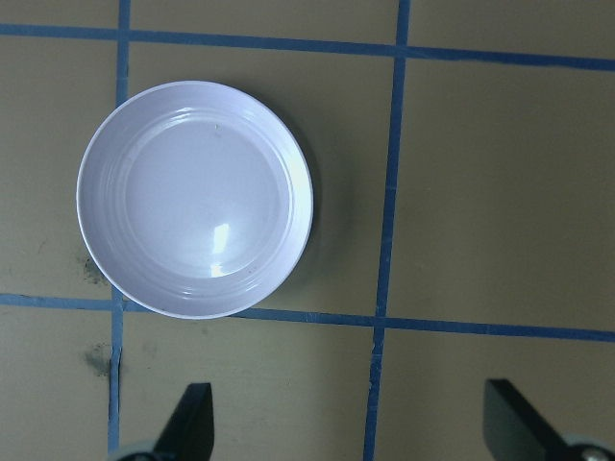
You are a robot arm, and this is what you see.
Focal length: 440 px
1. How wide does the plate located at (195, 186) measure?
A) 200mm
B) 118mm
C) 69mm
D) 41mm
A
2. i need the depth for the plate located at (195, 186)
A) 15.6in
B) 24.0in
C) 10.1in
A
